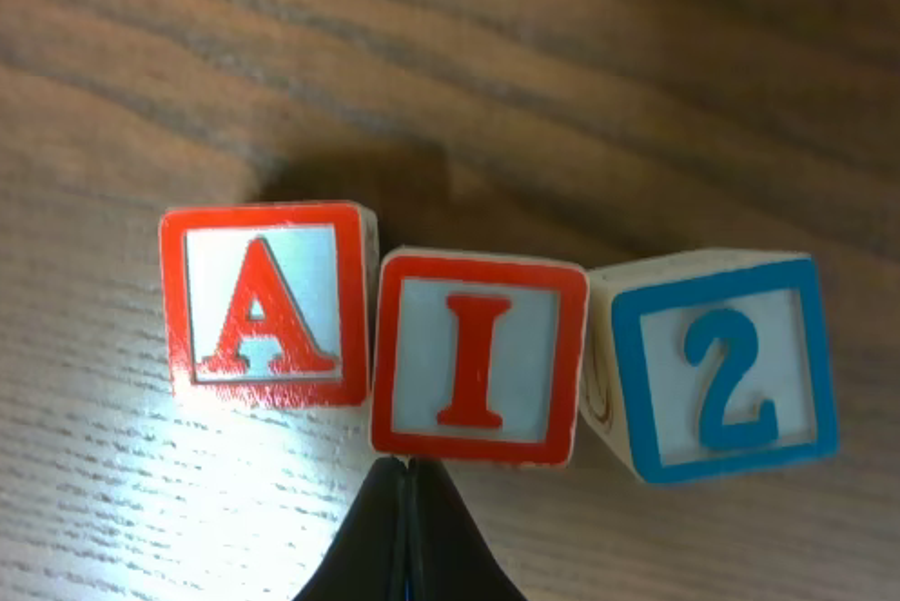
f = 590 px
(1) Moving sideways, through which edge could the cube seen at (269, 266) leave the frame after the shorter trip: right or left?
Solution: left
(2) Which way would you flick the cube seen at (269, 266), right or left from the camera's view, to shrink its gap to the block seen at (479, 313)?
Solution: right
